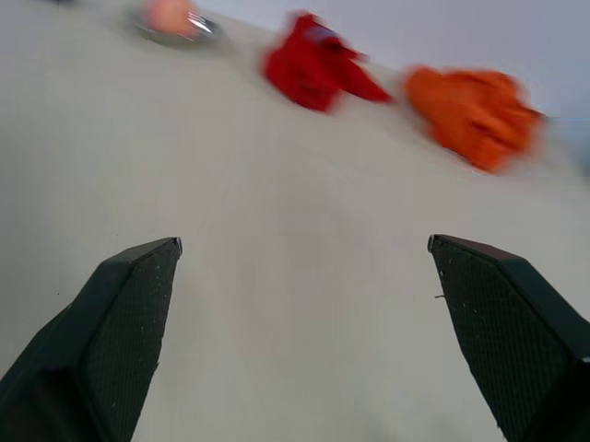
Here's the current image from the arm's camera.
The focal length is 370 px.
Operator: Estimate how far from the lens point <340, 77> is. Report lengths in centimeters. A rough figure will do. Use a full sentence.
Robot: In this image, the depth of point <340, 77> is roughly 51 centimeters.
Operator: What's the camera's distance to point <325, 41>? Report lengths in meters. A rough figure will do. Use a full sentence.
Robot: Point <325, 41> sits 0.51 meters from the camera.
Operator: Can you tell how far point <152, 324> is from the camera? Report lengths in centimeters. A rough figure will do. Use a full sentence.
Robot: Looking through the camera, point <152, 324> is about 8 centimeters away.
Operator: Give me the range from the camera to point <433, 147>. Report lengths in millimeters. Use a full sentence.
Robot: In this image, the depth of point <433, 147> is roughly 496 millimeters.
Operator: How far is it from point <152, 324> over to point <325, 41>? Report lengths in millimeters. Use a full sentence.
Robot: The vector from point <152, 324> to point <325, 41> has a length of 513 millimeters.
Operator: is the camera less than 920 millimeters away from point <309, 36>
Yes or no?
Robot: Yes.
